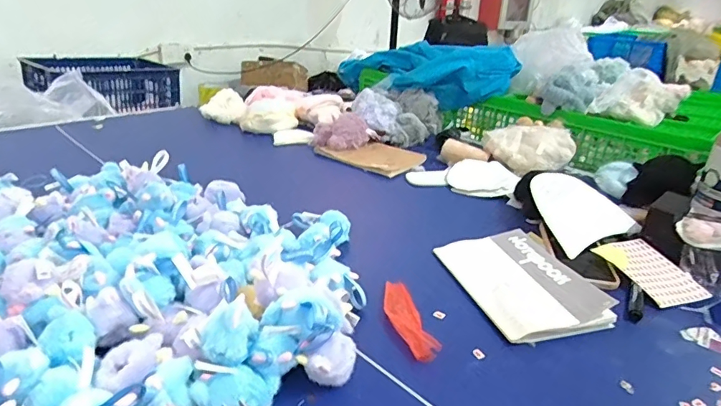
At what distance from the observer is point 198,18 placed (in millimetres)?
2290

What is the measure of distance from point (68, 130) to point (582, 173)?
1.142m

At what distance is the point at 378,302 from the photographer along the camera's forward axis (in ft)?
1.821

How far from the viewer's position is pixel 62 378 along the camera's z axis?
15.48 inches

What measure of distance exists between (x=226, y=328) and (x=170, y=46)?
83.11 inches

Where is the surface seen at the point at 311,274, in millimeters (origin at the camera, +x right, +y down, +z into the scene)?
(-56, 81, 539)

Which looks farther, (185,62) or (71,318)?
(185,62)

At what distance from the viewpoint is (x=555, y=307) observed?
551 mm

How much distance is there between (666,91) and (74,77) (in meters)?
1.446

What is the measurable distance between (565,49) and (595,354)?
0.864 m

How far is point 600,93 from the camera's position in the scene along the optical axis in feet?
3.389

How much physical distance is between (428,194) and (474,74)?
39.6 centimetres

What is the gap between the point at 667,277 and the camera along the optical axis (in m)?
0.639

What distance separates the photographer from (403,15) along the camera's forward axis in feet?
6.582

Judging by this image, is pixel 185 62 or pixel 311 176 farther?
pixel 185 62

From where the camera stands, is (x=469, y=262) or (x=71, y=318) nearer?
(x=71, y=318)

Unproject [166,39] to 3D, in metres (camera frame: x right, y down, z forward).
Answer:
(-0.928, -0.781, 2.261)

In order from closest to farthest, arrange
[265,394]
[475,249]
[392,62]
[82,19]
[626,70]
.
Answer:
[265,394] < [475,249] < [626,70] < [392,62] < [82,19]

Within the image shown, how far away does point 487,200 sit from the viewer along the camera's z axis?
2.800ft

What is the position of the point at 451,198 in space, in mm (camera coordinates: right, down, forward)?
(165, -8, 852)

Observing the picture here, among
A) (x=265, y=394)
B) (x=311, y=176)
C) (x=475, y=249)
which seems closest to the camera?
(x=265, y=394)

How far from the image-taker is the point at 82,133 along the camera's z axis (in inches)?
42.42

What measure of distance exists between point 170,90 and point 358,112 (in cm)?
103.9
